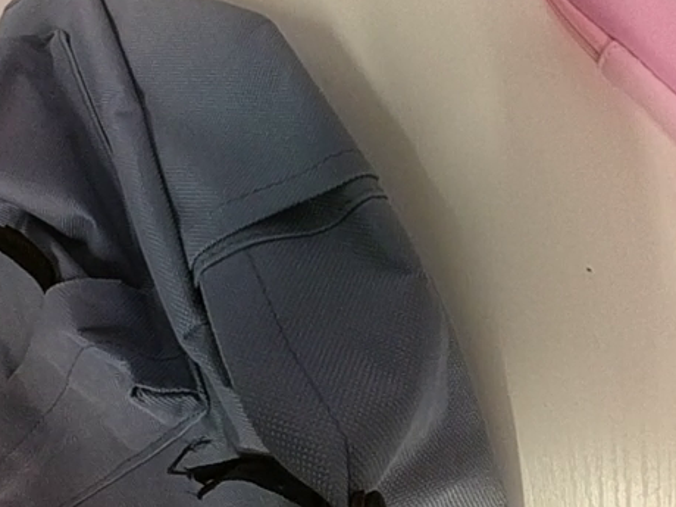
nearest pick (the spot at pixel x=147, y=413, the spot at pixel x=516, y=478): the spot at pixel x=516, y=478
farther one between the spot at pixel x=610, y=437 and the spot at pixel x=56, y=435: the spot at pixel x=56, y=435
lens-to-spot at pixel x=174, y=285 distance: 0.157 metres
